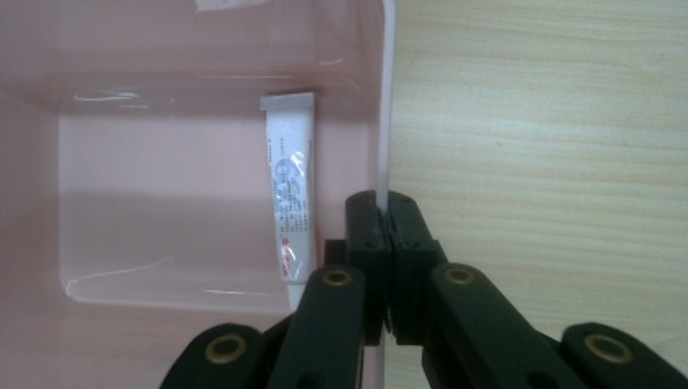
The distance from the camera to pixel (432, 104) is 21 cm.
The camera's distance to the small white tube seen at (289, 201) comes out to 20 cm.
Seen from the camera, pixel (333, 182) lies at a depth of 21 cm.
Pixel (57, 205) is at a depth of 22 cm.
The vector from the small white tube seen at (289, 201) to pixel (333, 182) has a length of 3 cm.
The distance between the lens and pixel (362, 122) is 20 cm.
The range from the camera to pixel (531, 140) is 20 cm.
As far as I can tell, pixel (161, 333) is 22 cm from the camera.
